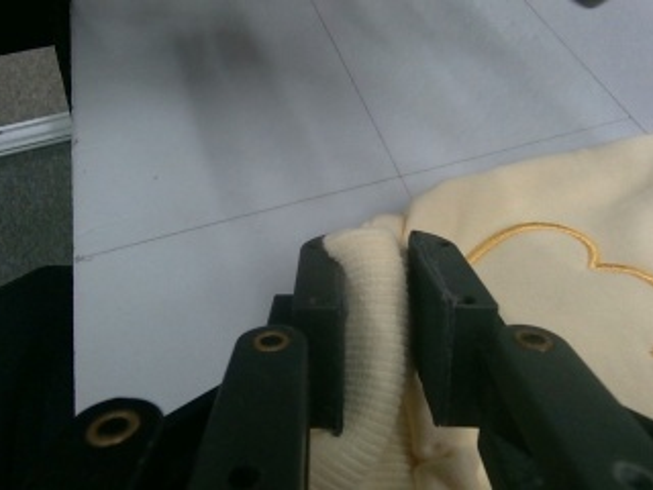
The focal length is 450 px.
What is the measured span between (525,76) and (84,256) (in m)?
0.174

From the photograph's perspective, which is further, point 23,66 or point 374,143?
point 23,66

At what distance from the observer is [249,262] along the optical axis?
5.36 inches

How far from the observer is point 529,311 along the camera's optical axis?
12.5cm

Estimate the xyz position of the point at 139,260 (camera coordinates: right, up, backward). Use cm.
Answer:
(-5.7, -0.5, -13.7)

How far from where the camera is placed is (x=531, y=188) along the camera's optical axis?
145 mm

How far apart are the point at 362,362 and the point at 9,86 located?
137.0 centimetres

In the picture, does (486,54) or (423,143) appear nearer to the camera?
(423,143)

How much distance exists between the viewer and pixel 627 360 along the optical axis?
0.108m

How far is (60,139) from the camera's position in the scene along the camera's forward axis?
102.3 cm

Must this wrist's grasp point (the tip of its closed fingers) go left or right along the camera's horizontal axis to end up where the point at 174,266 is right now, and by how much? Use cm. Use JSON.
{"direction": "left", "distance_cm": 5.7}

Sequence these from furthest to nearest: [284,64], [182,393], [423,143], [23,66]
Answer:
[23,66]
[284,64]
[423,143]
[182,393]

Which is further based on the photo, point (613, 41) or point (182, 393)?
point (613, 41)

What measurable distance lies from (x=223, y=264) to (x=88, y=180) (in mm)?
60

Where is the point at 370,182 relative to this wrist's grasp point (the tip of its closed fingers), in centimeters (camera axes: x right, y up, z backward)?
(0.4, 2.7, -3.8)

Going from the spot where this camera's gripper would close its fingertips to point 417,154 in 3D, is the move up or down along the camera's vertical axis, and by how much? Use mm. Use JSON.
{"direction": "up", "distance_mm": 39}

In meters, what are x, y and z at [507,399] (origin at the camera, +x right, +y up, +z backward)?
(0.025, -0.021, -0.060)

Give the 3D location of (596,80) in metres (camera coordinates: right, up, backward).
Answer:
(0.108, 0.066, -0.174)

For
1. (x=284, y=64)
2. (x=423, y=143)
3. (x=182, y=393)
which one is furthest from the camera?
(x=284, y=64)

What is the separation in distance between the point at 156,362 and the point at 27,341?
123mm

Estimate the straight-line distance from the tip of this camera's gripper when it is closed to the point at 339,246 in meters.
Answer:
0.020

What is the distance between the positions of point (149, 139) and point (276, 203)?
5.6cm

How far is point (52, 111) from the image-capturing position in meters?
1.069

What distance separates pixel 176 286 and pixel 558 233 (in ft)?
0.386

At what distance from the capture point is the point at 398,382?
8.0 cm

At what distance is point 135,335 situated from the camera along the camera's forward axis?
12.5cm

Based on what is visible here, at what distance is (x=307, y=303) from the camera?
0.248 ft
